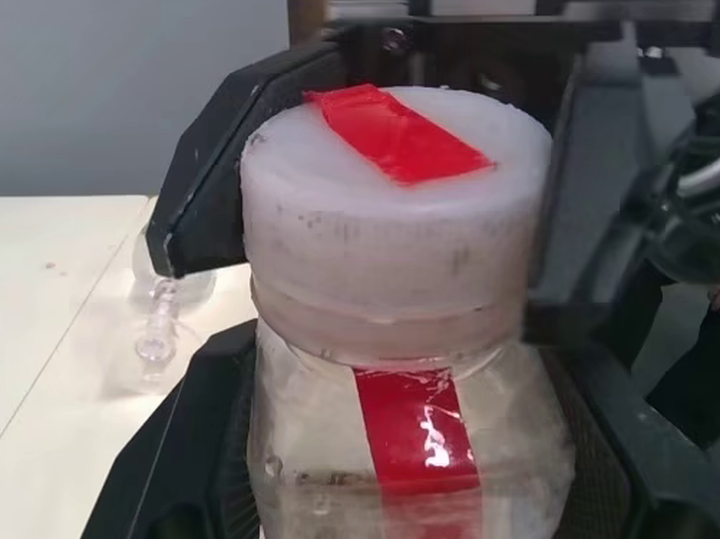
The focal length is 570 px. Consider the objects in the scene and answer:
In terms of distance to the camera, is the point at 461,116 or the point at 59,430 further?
the point at 59,430

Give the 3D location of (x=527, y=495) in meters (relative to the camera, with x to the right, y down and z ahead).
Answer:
(0.020, 0.027, 0.067)

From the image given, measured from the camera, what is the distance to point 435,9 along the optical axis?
0.116m

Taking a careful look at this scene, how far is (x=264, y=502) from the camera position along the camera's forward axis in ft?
0.226

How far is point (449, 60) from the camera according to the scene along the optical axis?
4.57 inches

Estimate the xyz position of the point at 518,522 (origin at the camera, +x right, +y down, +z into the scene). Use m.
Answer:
(0.019, 0.031, 0.069)

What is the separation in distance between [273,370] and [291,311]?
0.41 inches

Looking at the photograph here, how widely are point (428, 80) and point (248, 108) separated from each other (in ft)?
0.169

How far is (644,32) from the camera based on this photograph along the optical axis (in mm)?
103

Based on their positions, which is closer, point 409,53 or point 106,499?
point 106,499

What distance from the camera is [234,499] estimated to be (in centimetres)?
6.4

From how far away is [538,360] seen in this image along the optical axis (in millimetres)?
77

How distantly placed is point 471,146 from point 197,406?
0.151 ft

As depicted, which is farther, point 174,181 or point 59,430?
point 59,430

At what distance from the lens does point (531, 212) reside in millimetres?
61

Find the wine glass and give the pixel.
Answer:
(164,311)

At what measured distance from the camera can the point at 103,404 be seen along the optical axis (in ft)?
1.180
